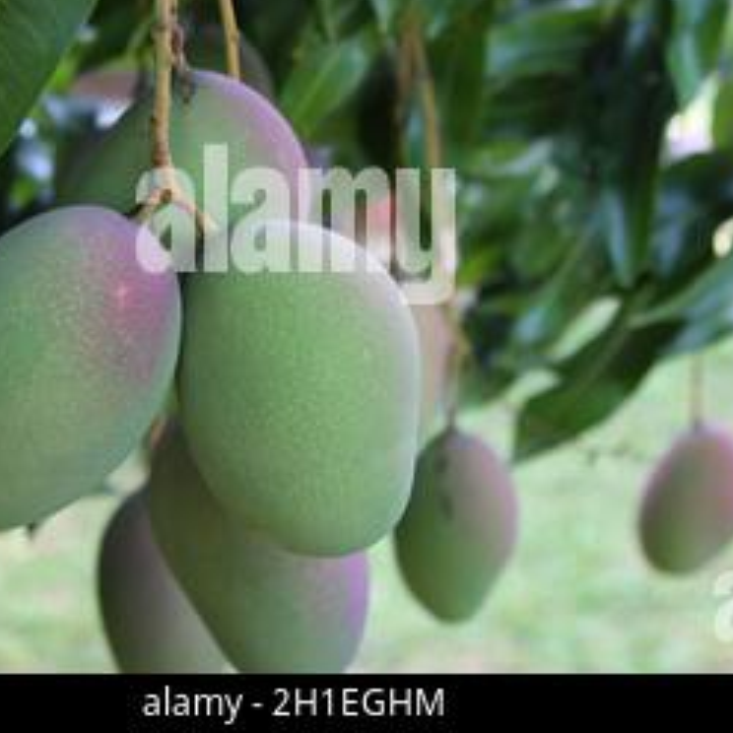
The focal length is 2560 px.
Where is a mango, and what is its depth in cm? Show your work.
Pixel: (302, 391)
Edge pixels: (279, 223), (326, 554)
Size in pixels = sqrt((326 - 279)**2 + (554 - 223)**2) = 334 px
True size ~ 9.6 cm
Depth = focal length * true size / size in pixels = 2560 * 9.6 / 334 = 73.6 cm
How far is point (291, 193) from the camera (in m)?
0.769
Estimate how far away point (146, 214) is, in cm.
74.9
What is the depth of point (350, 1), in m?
1.063
